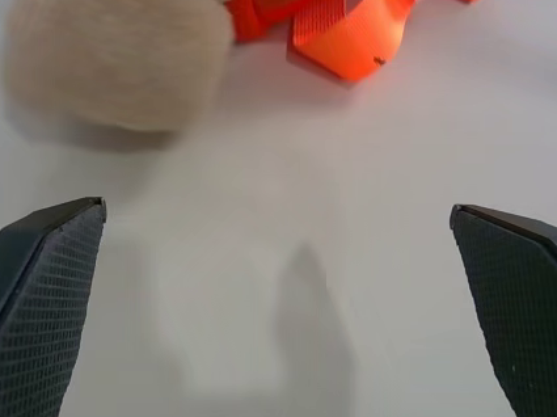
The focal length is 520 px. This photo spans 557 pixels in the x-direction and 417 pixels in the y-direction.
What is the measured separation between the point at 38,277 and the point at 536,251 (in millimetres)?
72

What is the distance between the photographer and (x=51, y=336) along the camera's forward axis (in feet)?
0.244

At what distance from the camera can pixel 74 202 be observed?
0.096m

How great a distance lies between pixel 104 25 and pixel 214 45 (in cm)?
3.1

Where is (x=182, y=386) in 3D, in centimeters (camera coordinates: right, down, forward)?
(-2.8, 5.1, 14.9)

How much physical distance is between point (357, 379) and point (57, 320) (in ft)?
0.339

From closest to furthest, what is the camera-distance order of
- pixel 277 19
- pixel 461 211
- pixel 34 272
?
pixel 34 272 < pixel 461 211 < pixel 277 19

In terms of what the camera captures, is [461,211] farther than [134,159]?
No

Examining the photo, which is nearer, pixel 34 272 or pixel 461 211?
pixel 34 272

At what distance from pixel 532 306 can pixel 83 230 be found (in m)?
0.074

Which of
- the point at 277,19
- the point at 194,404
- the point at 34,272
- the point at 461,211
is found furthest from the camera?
the point at 277,19

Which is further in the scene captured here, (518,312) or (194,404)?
(194,404)

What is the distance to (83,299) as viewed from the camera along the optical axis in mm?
91

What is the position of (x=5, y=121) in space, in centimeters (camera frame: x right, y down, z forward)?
(-10.1, -3.2, 18.2)

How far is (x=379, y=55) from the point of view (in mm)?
200

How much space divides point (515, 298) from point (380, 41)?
0.139m

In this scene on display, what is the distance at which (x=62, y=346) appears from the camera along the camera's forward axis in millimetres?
79

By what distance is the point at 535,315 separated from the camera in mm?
79

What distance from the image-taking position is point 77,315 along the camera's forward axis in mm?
88

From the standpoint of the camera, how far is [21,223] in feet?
0.261

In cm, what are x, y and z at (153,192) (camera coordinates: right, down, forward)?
(-4.3, -0.6, 17.7)

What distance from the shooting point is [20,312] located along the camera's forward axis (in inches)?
2.52
